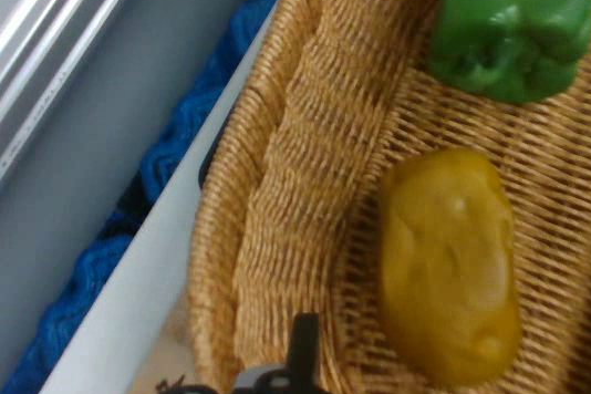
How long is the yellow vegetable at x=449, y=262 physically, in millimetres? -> I'd say 93 millimetres.
